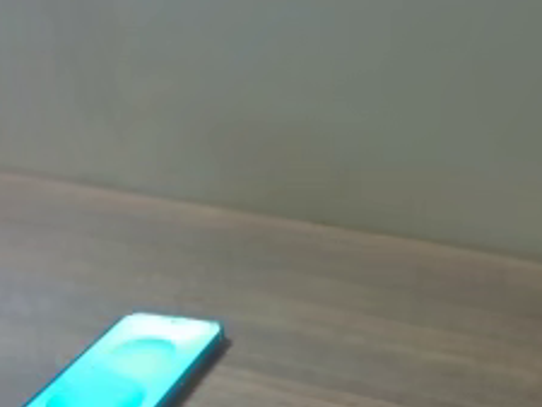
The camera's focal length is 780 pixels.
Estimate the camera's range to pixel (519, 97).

569 mm

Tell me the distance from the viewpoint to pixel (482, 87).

579 mm

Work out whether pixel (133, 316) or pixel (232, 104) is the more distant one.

pixel (232, 104)

